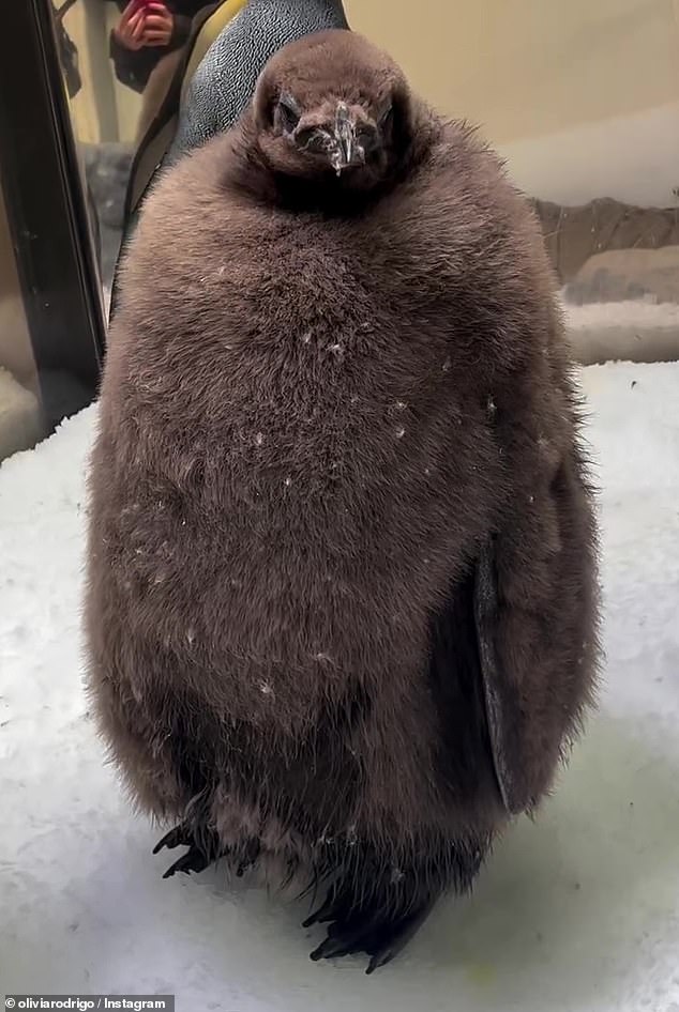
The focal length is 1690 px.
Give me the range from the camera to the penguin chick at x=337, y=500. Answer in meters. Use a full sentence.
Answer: The penguin chick at x=337, y=500 is at a depth of 1.434 meters.
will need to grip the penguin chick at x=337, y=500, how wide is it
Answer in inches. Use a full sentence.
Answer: The width across the penguin chick at x=337, y=500 works out to 17.0 inches.
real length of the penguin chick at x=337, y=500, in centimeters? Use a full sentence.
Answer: The longest measurement of the penguin chick at x=337, y=500 is around 82.0 centimeters.
